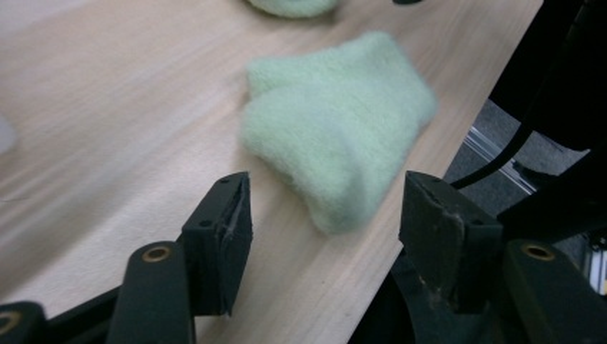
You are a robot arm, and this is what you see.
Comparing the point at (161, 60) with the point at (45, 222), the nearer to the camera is the point at (45, 222).
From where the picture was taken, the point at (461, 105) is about 199 mm away.
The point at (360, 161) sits 131 mm from the camera.
